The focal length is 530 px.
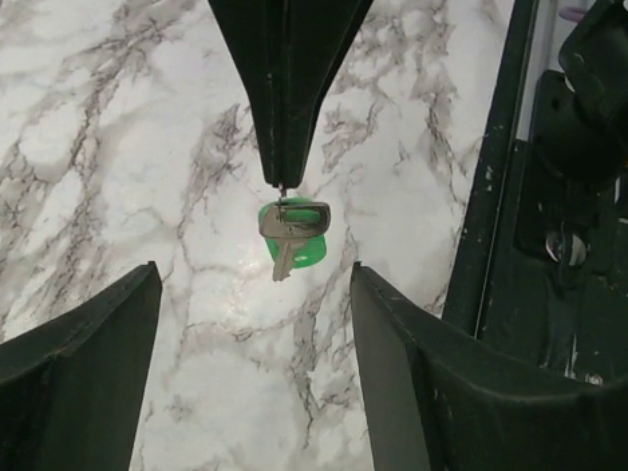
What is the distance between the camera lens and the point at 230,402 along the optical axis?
33.1cm

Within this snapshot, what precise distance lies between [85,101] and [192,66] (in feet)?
0.324

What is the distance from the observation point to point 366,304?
12.7 centimetres

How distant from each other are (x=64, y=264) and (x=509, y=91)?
1.345 ft

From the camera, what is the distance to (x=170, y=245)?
1.234ft

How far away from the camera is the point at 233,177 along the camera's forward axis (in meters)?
0.410

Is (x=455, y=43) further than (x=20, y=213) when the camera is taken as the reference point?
Yes

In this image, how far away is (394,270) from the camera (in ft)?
1.272

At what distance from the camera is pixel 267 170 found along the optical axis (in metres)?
0.166

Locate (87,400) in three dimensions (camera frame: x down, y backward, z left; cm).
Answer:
(2.9, -9.0, 3.9)

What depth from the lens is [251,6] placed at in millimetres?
115

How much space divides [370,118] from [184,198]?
6.90 inches

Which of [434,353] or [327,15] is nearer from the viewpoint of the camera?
[434,353]

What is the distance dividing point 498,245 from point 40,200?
0.349m

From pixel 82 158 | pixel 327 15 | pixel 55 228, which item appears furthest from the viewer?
pixel 82 158

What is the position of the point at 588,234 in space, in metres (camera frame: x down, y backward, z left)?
(-0.001, -0.415, -0.209)

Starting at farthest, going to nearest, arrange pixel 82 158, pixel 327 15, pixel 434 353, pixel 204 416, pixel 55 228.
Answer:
pixel 82 158 → pixel 55 228 → pixel 204 416 → pixel 327 15 → pixel 434 353

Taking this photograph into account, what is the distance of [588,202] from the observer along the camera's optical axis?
1.405 ft

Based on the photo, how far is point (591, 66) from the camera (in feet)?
1.144

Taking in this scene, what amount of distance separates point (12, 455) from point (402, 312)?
7.3 centimetres

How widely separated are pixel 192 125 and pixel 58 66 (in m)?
0.140

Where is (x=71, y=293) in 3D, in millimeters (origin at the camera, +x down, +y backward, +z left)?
(40, -350, 167)
